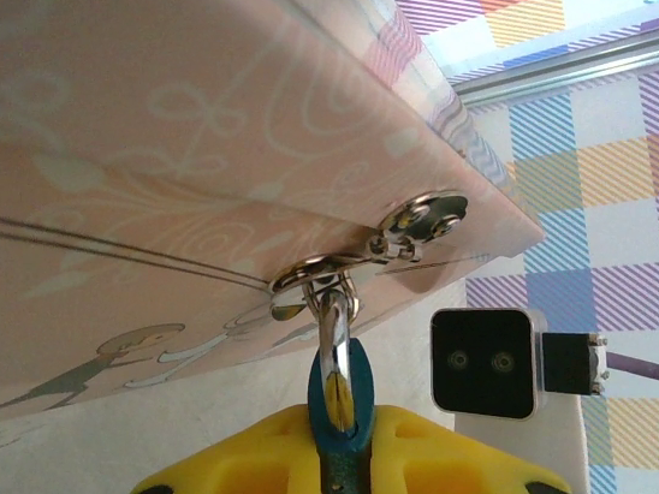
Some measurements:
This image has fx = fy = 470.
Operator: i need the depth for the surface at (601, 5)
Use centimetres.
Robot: 57.3 cm
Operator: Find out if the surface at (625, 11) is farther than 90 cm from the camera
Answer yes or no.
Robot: No
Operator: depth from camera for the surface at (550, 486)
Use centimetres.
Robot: 6.1 cm
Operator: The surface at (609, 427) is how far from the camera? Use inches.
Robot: 23.9 in
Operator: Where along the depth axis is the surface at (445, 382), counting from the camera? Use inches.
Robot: 7.5 in
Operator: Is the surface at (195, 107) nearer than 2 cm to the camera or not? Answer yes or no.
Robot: No
